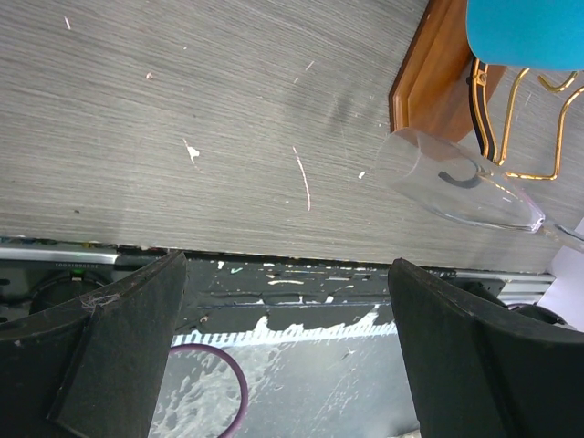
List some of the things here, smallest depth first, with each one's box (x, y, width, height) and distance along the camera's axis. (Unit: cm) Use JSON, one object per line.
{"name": "blue plastic object", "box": [466, 0, 118, 71], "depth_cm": 19.0}
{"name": "wooden stand", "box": [390, 0, 116, 141], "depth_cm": 36.7}
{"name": "white paper sheet", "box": [538, 219, 46, 113], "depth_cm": 77.7}

